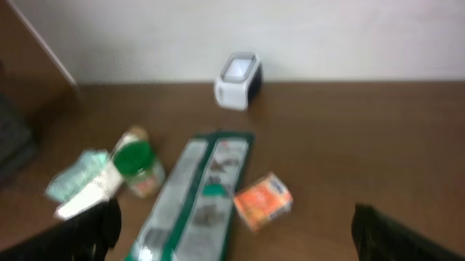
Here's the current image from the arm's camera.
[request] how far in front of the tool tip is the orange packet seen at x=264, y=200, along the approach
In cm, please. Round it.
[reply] Roughly 19 cm ahead of the tips.
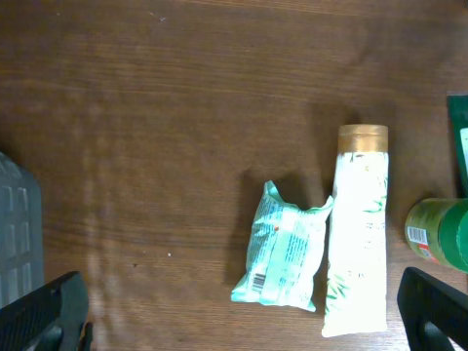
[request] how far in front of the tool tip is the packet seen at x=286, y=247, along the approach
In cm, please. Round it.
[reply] Roughly 18 cm ahead of the tips.
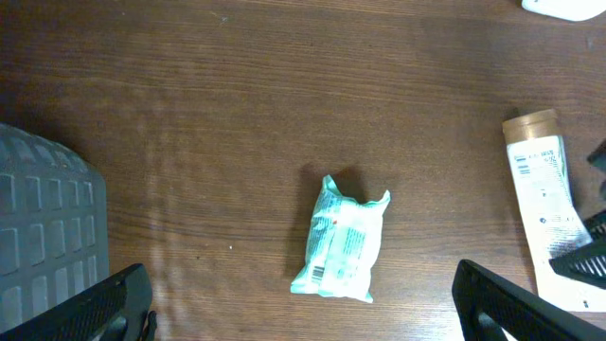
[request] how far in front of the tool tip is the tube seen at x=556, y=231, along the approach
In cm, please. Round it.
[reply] Roughly 18 cm ahead of the tips.
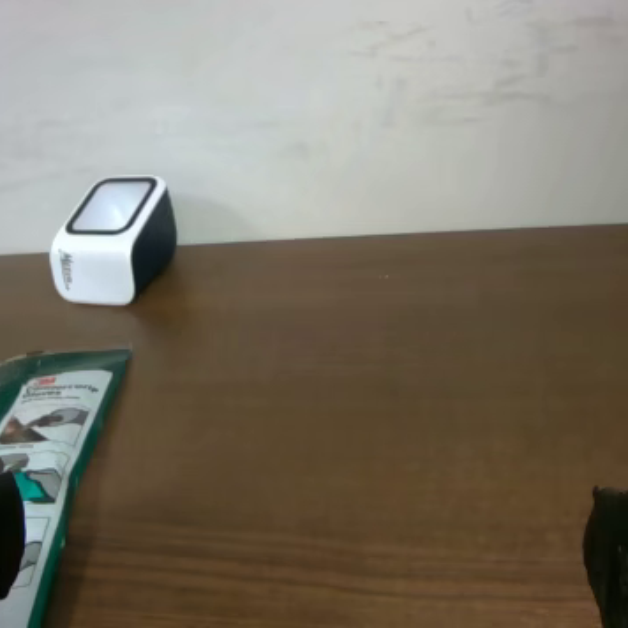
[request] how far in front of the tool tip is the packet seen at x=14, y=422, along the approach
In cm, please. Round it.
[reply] Roughly 23 cm ahead of the tips.
